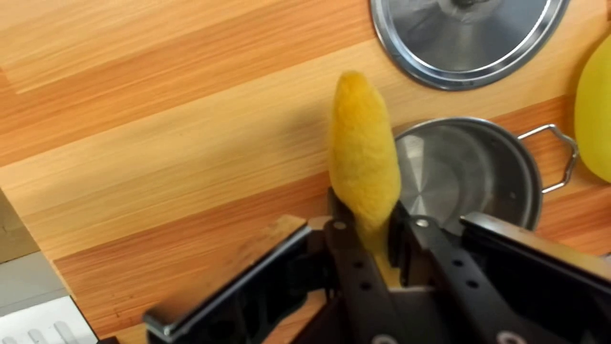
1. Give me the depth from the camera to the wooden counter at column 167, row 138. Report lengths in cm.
19.0 cm.
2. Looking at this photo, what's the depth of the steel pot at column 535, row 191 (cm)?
18.5 cm.
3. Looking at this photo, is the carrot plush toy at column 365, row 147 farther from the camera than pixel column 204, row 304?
Yes.
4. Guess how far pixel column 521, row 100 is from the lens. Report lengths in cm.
19.1 cm.
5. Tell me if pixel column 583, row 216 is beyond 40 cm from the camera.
No.
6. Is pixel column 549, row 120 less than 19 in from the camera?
Yes.
